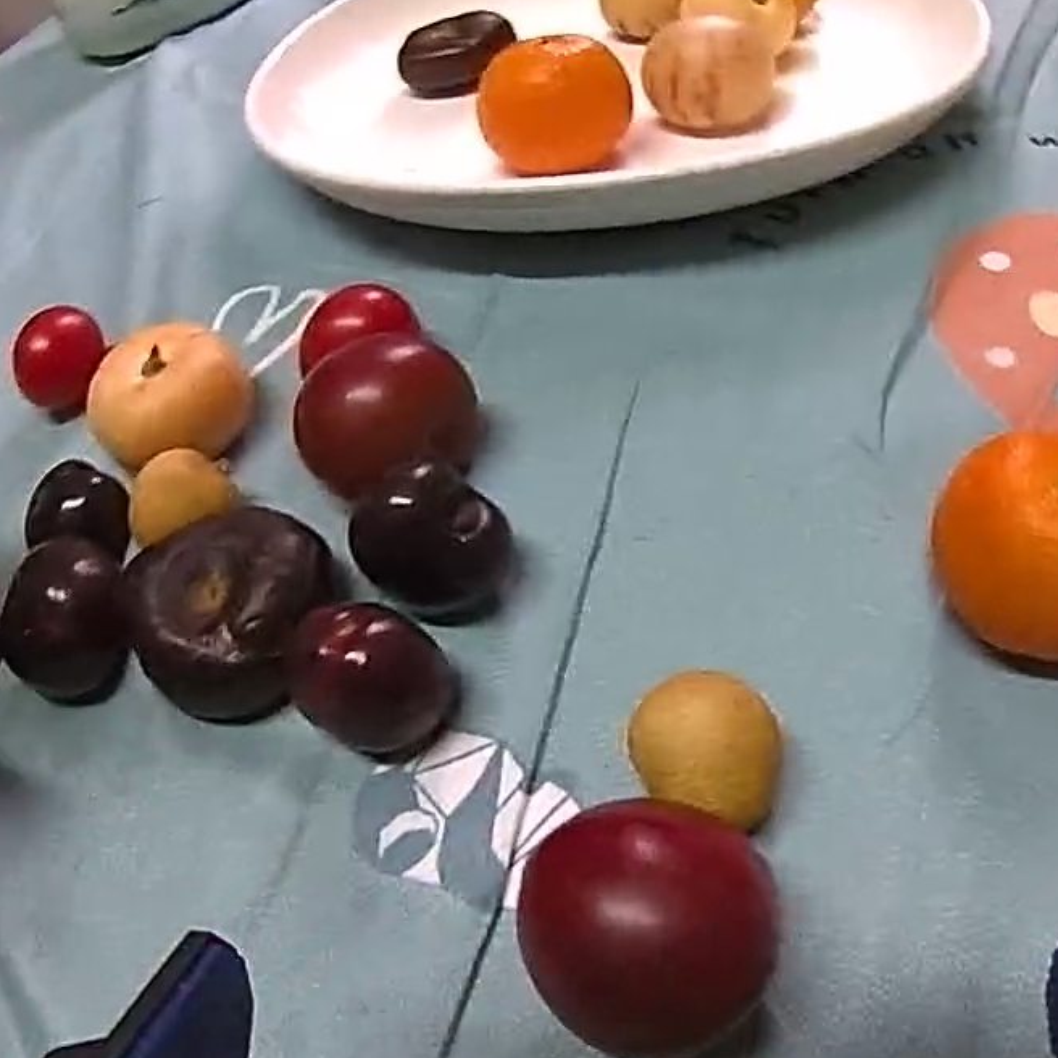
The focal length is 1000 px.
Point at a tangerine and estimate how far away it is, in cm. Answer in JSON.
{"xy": [552, 104], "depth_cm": 24.6}
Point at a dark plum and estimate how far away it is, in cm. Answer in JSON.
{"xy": [455, 55], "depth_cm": 29.7}
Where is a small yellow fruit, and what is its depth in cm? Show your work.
Location: (703, 747)
Opposite edges: (631, 715), (781, 770)
Apparent size = sqrt((781 - 631)^2 + (770 - 715)^2) = 160 px
Real size ≈ 2.6 cm
Depth = focal length * real size / apparent size = 1000 * 2.6 / 160 = 16.2 cm
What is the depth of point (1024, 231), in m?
0.25
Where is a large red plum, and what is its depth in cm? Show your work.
Location: (649, 929)
Opposite edges: (516, 908), (778, 954)
Apparent size = sqrt((778 - 516)^2 + (954 - 908)^2) = 266 px
Real size ≈ 3.8 cm
Depth = focal length * real size / apparent size = 1000 * 3.8 / 266 = 14.3 cm
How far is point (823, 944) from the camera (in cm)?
16.0
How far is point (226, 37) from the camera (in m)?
0.39
